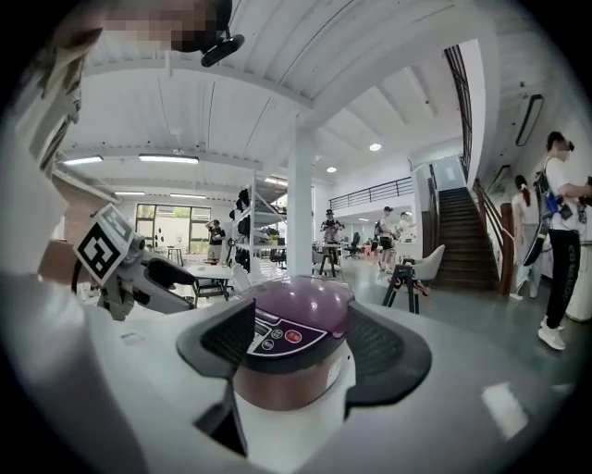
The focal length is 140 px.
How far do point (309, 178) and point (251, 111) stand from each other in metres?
1.292

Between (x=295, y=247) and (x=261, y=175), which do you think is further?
(x=261, y=175)

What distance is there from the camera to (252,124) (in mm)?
1769

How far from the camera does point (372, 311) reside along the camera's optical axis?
67 millimetres

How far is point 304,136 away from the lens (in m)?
1.705

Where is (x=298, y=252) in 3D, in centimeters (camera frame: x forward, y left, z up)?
(158.2, 1.7, -21.6)

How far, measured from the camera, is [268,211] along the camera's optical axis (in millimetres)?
1835

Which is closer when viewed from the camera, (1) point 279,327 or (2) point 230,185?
(1) point 279,327

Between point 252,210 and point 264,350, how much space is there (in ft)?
5.081

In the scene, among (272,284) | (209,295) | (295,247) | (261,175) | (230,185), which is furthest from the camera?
(230,185)

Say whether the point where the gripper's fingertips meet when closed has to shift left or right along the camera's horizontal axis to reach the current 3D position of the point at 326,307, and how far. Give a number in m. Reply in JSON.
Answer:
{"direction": "right", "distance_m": 0.053}

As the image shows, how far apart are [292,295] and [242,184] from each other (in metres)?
4.529

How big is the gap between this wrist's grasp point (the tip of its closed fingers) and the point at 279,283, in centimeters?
22.7

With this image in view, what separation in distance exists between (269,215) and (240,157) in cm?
190.5

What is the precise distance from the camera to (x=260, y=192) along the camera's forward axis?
1.971 meters

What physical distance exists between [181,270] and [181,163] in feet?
12.761

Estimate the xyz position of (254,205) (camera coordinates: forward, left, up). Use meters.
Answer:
(1.673, 0.561, 0.343)

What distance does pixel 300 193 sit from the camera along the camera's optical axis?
1623 millimetres

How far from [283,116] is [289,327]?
2351mm

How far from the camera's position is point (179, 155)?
1.732 metres

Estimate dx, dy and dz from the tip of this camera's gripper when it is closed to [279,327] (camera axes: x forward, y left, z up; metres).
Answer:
(0.075, 0.023, -0.086)

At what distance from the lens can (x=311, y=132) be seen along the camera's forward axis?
1.712 meters

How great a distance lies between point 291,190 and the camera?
165.8 cm

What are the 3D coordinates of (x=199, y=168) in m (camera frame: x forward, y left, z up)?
(2.910, 2.562, 1.645)

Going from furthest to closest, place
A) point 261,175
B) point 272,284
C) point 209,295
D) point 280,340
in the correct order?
point 261,175, point 209,295, point 272,284, point 280,340

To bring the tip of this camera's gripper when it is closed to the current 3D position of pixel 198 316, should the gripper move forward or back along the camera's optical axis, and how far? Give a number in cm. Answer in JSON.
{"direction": "back", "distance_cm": 5.6}
